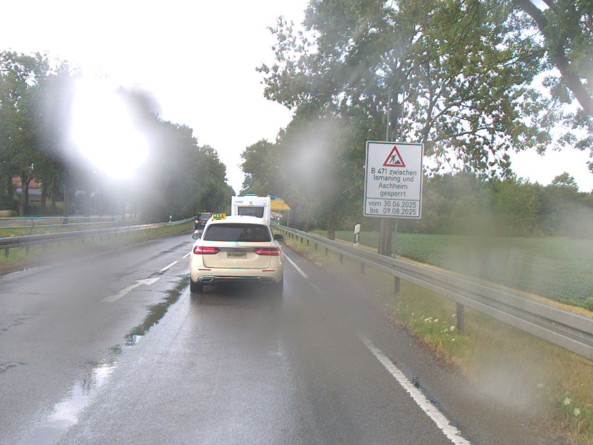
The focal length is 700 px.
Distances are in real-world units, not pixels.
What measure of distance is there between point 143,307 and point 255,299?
222 cm

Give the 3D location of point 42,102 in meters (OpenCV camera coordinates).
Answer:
(-20.07, -9.02, 54.16)

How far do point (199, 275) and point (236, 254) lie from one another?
777 millimetres

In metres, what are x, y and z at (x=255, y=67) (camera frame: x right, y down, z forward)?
(-1.84, -6.66, 31.38)

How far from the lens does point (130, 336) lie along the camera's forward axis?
8.77 meters

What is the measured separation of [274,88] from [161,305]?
18.9 m

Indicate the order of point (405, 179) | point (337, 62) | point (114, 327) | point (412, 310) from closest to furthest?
point (114, 327) < point (412, 310) < point (405, 179) < point (337, 62)

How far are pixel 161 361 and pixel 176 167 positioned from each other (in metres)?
71.0

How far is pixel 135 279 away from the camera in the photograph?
1623cm

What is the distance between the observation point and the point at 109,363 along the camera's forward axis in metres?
7.22

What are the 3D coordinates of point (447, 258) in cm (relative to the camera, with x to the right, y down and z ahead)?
(1006, 230, 4694)

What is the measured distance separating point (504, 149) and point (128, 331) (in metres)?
25.6

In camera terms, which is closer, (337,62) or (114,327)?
(114,327)

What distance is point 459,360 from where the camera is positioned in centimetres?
738

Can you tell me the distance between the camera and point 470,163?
28854 millimetres

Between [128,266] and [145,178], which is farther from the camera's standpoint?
[145,178]

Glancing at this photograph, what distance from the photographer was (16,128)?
5584 centimetres

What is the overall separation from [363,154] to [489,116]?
326 inches

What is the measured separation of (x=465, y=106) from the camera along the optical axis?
29.5 metres

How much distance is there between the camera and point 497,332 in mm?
10151

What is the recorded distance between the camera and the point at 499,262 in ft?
152

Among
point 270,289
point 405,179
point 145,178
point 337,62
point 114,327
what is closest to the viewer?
point 114,327
